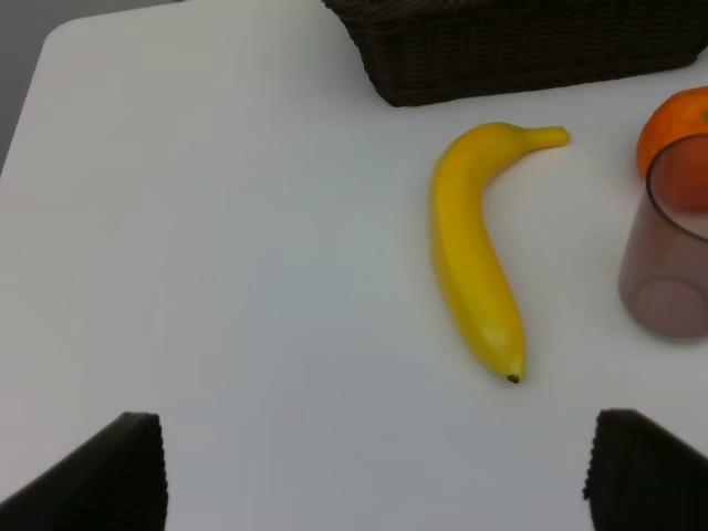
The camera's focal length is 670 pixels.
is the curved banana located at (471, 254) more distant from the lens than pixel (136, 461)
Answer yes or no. Yes.
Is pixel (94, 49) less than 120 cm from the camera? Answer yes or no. Yes.
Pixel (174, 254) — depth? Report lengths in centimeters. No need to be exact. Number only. 46
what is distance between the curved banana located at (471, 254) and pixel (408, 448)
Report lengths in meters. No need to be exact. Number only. 0.12
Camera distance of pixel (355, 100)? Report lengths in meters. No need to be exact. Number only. 0.53
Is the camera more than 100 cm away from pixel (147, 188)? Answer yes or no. No.
